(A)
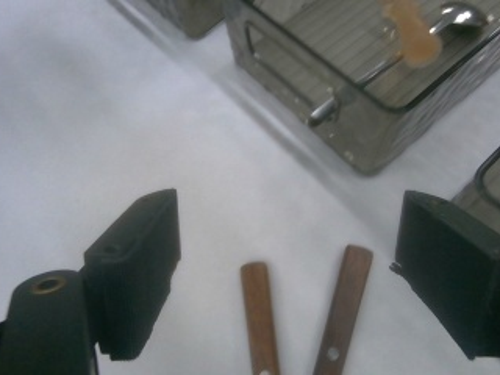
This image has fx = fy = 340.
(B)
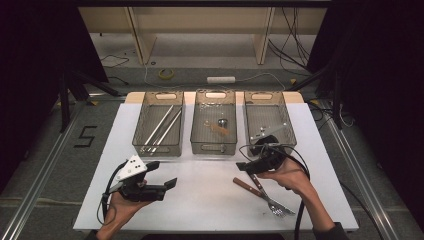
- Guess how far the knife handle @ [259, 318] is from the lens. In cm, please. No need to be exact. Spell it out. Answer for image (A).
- Nineteen centimetres.
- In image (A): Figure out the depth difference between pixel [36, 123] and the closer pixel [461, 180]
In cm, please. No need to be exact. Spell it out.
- Six centimetres.
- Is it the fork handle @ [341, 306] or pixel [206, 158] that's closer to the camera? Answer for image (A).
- The fork handle @ [341, 306].
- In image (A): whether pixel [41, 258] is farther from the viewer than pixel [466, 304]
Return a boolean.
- True
